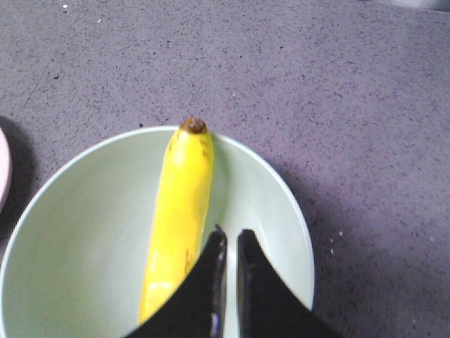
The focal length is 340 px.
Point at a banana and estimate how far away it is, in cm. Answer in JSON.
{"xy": [181, 204], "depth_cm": 23.8}
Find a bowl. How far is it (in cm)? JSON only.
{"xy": [85, 232], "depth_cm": 27.3}
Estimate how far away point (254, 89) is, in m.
0.378
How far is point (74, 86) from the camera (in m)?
0.392
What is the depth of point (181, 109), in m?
0.370
